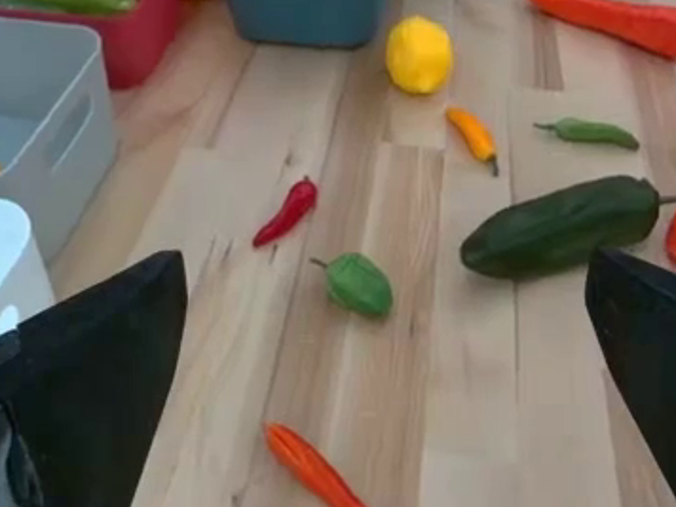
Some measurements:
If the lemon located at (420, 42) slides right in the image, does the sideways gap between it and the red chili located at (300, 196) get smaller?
No
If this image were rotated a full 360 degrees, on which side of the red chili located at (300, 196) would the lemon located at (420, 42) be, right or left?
Right
